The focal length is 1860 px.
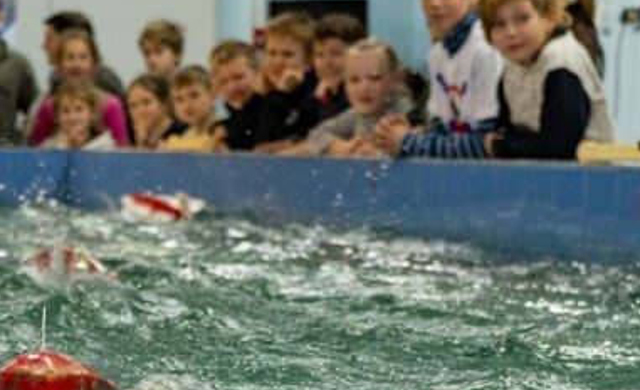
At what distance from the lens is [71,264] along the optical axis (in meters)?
4.59

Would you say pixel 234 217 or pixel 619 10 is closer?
pixel 234 217

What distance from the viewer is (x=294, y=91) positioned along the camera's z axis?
311 inches

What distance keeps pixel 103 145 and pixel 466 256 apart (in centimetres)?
337

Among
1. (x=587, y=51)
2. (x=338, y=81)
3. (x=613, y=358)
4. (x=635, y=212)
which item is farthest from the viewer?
(x=338, y=81)

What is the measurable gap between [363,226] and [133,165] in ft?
5.57

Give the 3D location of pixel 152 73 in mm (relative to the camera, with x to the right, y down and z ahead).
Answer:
(-833, -604, 9242)

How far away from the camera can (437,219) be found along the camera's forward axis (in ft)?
19.3

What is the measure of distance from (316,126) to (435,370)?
426 centimetres

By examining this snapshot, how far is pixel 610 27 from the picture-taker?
10912 millimetres

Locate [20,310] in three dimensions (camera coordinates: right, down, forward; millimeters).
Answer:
(-664, 255, 4120)

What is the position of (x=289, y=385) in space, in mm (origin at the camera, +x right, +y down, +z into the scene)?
(-51, 323, 3151)

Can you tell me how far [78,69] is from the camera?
907cm

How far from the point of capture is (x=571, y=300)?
14.3 ft

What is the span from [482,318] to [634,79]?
6836mm

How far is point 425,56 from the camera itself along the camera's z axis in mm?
13678

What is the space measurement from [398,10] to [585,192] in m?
9.01

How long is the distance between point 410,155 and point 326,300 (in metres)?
1.92

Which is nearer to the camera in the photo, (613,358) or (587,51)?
(613,358)

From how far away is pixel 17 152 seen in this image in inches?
319

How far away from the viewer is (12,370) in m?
2.65

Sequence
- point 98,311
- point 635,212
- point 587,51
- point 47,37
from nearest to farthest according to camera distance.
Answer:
point 98,311 → point 635,212 → point 587,51 → point 47,37

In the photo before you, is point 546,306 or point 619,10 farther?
point 619,10
